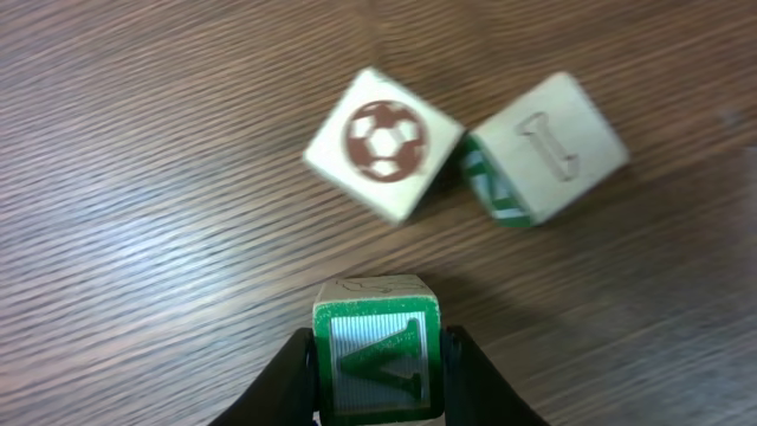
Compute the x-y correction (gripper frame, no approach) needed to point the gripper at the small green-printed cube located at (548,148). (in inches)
1.8 in right, then 1.7 in up
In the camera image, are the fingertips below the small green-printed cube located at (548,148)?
yes
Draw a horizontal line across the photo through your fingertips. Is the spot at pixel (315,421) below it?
yes
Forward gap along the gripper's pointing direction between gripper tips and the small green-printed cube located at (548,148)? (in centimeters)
approx. 2.6 cm
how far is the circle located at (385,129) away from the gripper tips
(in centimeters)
approx. 5.6 cm
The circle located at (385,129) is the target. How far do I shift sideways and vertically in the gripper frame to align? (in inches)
0.1 in right, then 1.9 in up
